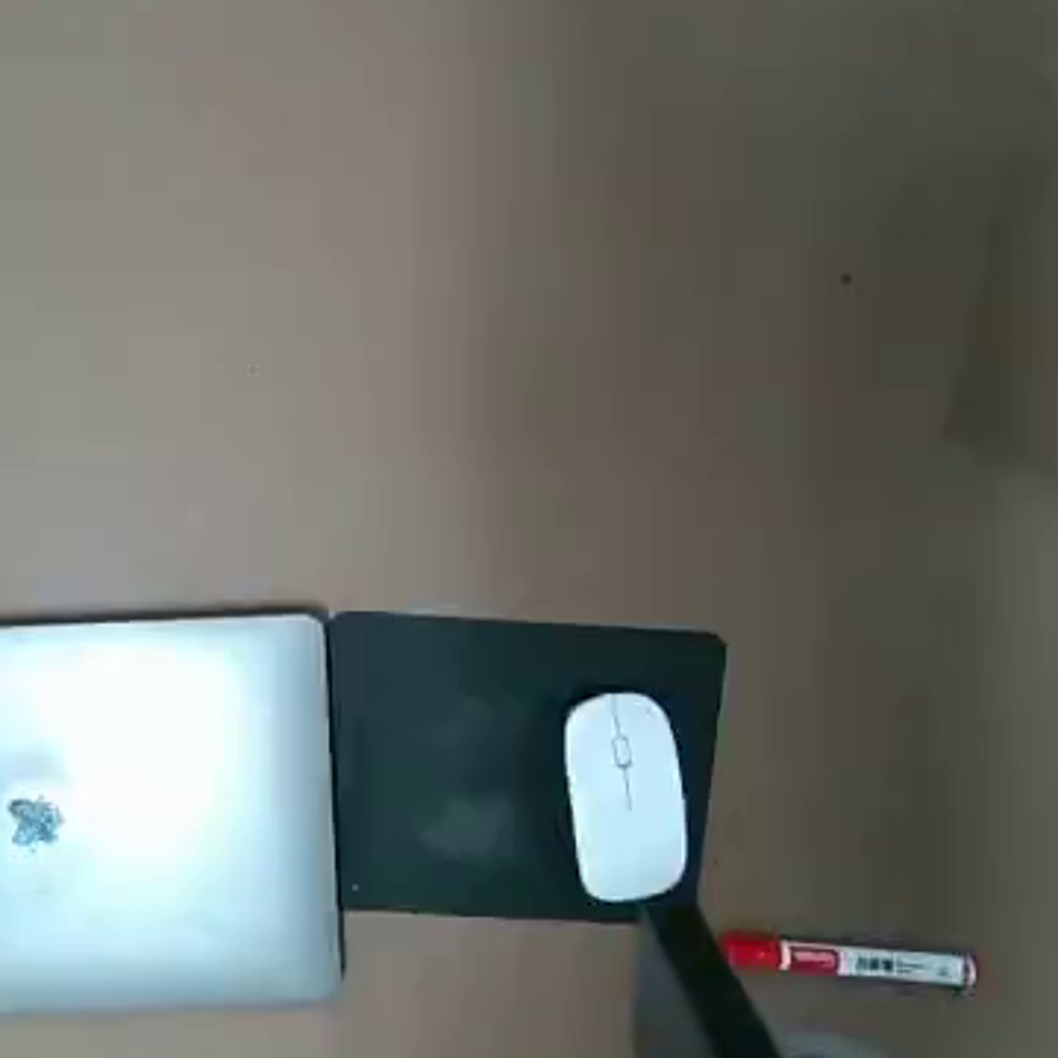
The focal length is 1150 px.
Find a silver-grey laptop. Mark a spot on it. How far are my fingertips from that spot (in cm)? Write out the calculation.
Where the fingertips would meet: at (309, 915), depth: about 15.6 cm
Silver-grey laptop: at (113, 786), depth: about 58.9 cm
Forward = object depth - fingertip depth = 58.9 - 15.6 = 43.3 cm
Right of the fingertips: about -12.4 cm
Down from the fingertips: about 7.4 cm
Distance = sqrt(forward^2 + right^2 + down^2) = sqrt(43.3^2 + (-12.4)^2 + 7.4^2) = 45.6 cm
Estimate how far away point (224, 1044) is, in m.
0.622
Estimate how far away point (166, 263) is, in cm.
56.1
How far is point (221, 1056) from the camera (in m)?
0.623
